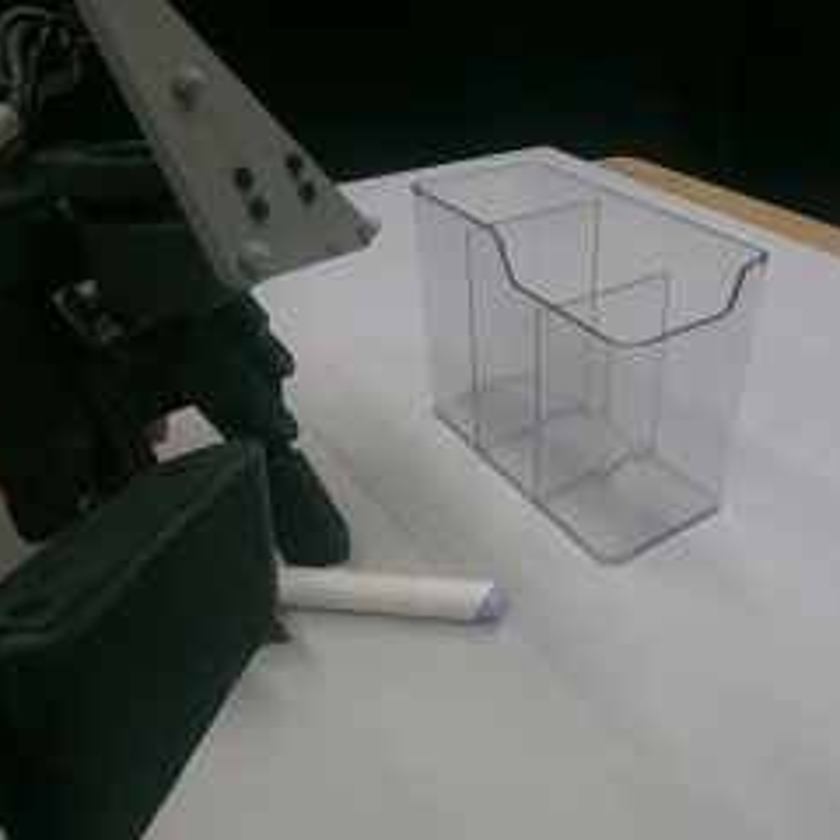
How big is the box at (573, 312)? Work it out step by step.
Actual span ≈ 12.4 cm
Opposite edges: (537, 502), (598, 185)
Span in the image = sqrt((598 - 537)^2 + (502 - 185)^2) = 323 px
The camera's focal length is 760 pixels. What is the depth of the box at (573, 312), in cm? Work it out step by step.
Distance from the camera = focal length * actual span / span in the image = 760 * 12.4 / 323 = 29.2 cm
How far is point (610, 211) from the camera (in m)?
0.290
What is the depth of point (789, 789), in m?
0.198
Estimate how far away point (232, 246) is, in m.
0.170
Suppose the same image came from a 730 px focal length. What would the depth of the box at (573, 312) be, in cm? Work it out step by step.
Distance from the camera = focal length * actual span / span in the image = 730 * 12.4 / 323 = 28.0 cm
